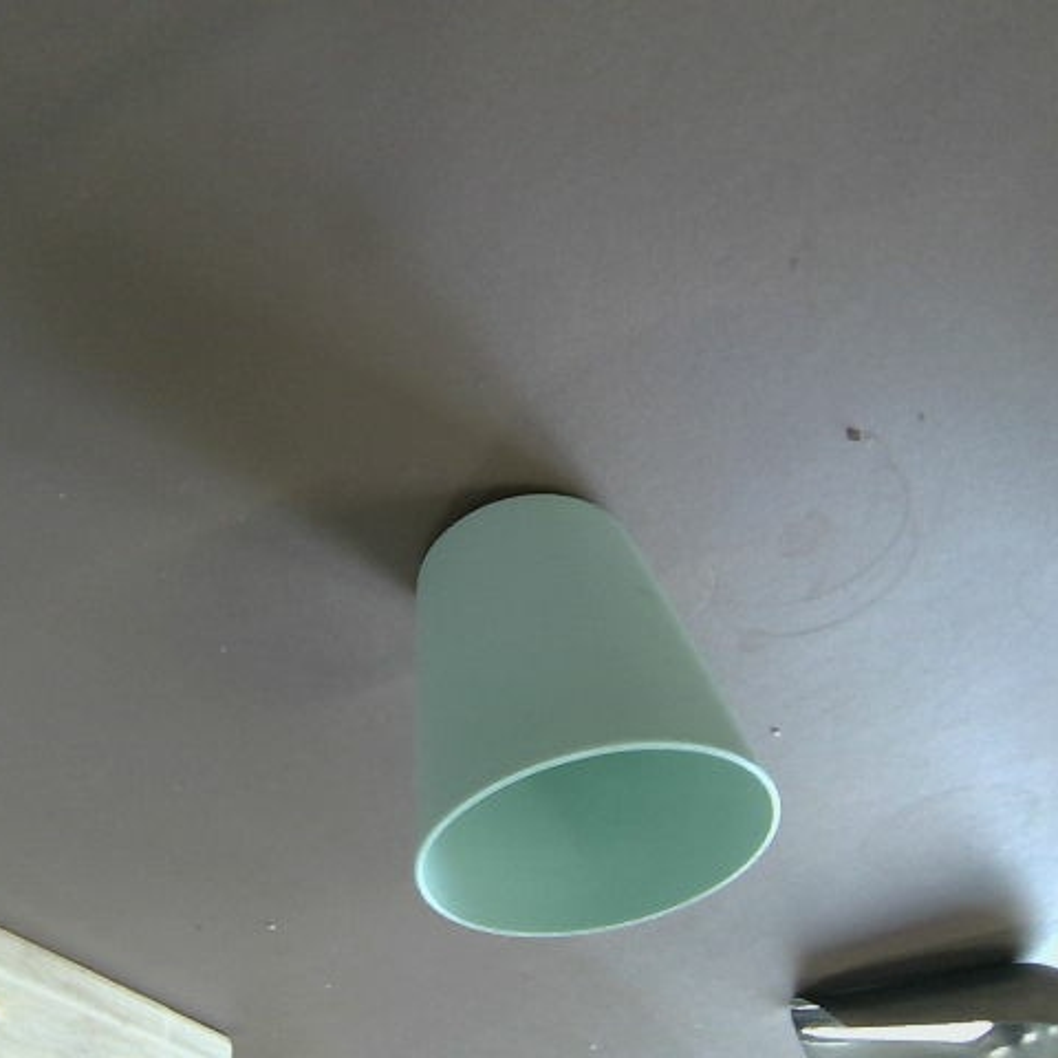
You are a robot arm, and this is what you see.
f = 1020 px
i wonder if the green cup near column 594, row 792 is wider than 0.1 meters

no

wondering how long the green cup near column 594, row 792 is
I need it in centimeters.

approximately 9.9 centimeters

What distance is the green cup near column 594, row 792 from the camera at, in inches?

approximately 10.1 inches

